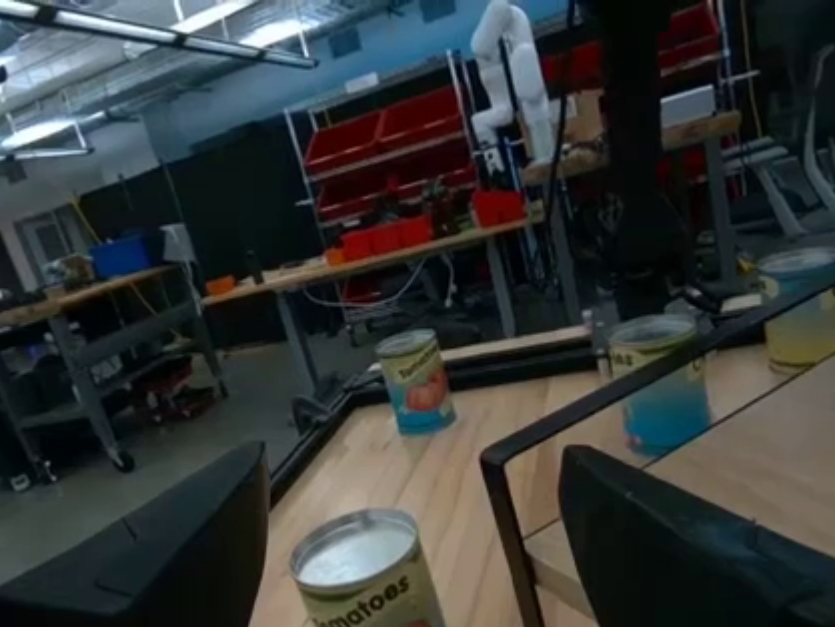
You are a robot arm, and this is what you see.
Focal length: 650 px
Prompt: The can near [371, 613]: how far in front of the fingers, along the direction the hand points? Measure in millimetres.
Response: The forward offset of the can near [371, 613] from the gripper's fingertips along the tool axis is 148 mm.

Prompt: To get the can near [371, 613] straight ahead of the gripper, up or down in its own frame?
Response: For pointing at the can near [371, 613], the required vertical shift in the end effector's frame is down.

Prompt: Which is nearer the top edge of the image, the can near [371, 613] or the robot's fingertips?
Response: The robot's fingertips are nearer the top of the image than the can near [371, 613].

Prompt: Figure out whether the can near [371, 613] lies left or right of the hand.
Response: Measured against the claw, the can near [371, 613] lies left.

